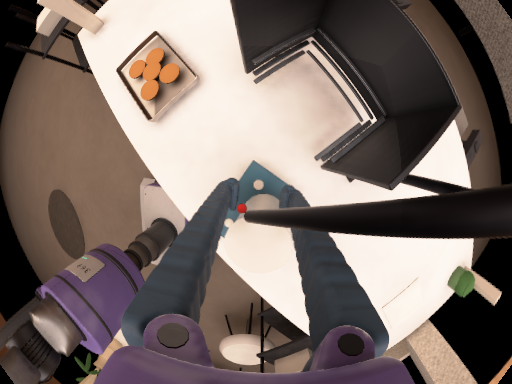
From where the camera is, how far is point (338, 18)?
0.168 m

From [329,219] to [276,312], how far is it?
1290 millimetres

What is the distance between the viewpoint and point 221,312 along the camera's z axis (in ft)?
4.785

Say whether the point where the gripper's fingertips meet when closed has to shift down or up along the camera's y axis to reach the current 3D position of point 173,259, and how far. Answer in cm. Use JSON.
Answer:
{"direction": "down", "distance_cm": 2.6}

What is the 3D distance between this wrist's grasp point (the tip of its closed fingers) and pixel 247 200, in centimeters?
8.8

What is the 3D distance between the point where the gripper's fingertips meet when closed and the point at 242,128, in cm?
15.7

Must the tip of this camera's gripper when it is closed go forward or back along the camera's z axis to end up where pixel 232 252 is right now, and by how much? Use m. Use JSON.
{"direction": "back", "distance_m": 0.039}

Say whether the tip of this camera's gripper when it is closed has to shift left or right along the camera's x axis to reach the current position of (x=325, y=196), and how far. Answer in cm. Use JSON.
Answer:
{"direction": "right", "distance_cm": 14.9}

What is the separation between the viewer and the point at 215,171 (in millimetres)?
389

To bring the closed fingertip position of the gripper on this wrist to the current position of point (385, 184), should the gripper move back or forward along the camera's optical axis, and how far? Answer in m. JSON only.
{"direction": "back", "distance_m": 0.175}

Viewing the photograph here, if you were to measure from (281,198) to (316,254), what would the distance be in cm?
18.4

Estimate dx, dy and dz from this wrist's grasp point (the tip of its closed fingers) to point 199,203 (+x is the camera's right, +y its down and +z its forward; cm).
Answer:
(-13.2, 1.9, 10.1)

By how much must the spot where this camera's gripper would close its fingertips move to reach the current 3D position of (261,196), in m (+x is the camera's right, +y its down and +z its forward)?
(0.005, 0.001, 0.052)

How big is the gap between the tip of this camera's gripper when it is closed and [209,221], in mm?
172

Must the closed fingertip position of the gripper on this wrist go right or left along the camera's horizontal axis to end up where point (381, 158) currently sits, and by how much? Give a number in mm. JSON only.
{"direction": "right", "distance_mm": 128}

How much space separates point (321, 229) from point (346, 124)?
14.24 inches

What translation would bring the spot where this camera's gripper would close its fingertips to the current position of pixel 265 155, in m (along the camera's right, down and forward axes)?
(0.014, -0.083, 0.077)

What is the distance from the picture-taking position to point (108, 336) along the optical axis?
311mm

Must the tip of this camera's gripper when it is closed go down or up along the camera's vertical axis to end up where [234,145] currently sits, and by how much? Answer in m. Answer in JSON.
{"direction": "up", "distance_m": 0.104}

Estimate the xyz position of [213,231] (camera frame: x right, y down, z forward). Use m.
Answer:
(-0.029, 0.027, 0.124)
